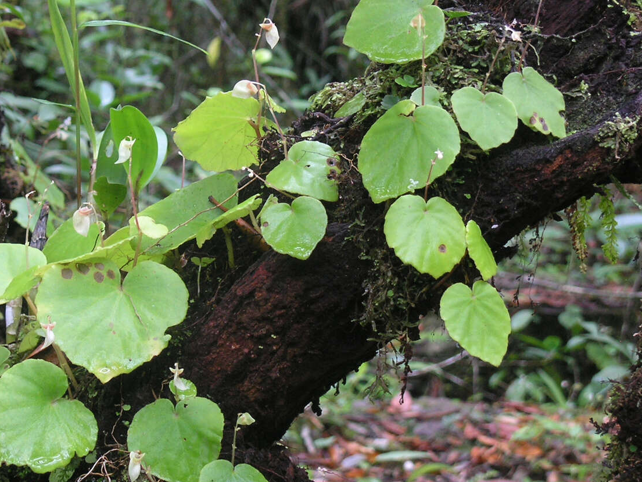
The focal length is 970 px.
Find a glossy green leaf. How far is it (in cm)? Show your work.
Location: (111, 313)
Edges: (39, 312), (186, 314)
Span in the image = √((186 − 39)² + (314 − 312)²) = 147 px
Actual span ≈ 7.3 cm
Depth = focal length × actual span / span in the image = 970 × 7.3 / 147 = 48.2 cm
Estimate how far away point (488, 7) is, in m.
0.553
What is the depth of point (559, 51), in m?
0.530
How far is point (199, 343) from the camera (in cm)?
53.3
